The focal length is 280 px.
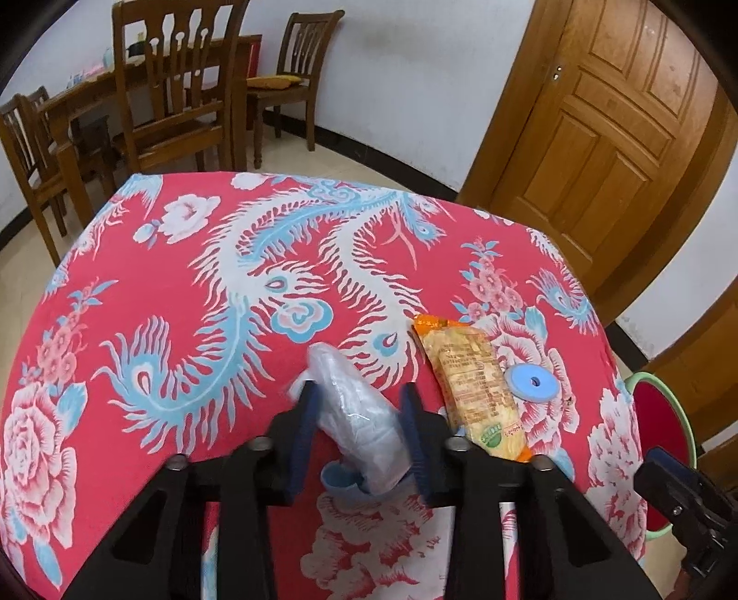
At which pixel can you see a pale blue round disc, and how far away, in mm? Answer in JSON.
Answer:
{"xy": [533, 381], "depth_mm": 174}

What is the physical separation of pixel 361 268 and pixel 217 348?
0.113 metres

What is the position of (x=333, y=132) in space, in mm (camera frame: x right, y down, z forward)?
(-173, -1091, 1436)

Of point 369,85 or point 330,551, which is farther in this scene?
point 369,85

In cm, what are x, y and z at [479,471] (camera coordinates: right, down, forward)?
(3.2, 4.3, 6.6)

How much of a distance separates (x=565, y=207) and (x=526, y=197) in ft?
0.698

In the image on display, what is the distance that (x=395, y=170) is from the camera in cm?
135.8

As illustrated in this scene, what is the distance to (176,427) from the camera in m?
0.117

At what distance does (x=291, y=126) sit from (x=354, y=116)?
1.712 ft

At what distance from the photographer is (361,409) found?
0.376 ft

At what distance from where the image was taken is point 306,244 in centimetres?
21.1

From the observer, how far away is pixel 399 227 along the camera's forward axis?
0.245 meters

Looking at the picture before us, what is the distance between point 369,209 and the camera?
254 millimetres

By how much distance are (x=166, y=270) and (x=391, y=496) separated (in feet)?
0.678

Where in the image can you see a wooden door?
[600,129]

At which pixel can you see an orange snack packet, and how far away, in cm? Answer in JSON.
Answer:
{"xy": [475, 388], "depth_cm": 14.2}

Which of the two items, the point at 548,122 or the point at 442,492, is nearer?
the point at 442,492

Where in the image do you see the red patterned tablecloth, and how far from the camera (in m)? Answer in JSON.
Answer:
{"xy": [185, 286], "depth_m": 0.168}

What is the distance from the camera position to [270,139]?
1526mm

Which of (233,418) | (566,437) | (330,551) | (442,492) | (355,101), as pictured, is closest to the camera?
(442,492)

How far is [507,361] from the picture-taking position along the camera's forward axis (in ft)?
0.596
